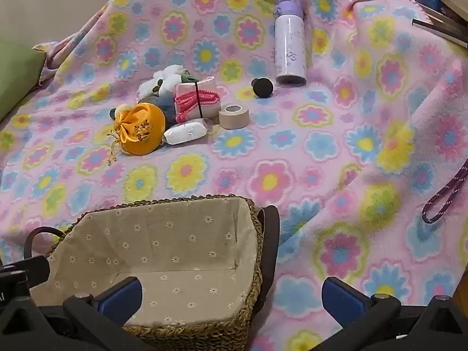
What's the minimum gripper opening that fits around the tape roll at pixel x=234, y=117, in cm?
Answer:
4.6 centimeters
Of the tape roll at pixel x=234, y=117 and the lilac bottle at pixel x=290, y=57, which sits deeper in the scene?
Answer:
The lilac bottle
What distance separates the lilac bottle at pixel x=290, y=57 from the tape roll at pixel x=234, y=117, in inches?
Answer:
7.8 inches
